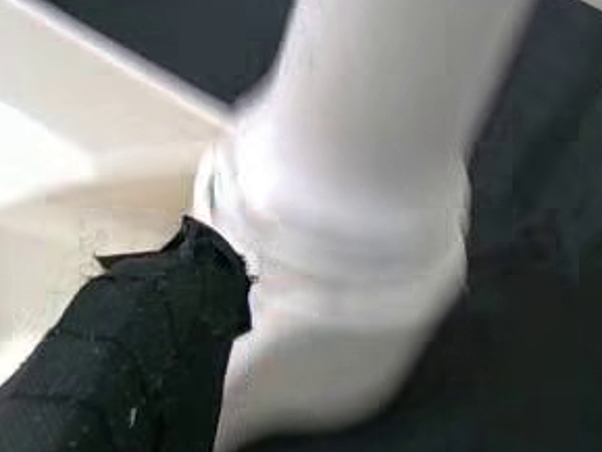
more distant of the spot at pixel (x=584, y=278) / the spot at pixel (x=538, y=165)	The spot at pixel (x=538, y=165).
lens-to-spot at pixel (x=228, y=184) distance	0.199 meters.
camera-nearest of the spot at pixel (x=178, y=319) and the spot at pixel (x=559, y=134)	The spot at pixel (x=178, y=319).
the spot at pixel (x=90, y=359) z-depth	0.074 meters.
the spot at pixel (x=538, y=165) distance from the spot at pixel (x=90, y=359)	0.279 meters.
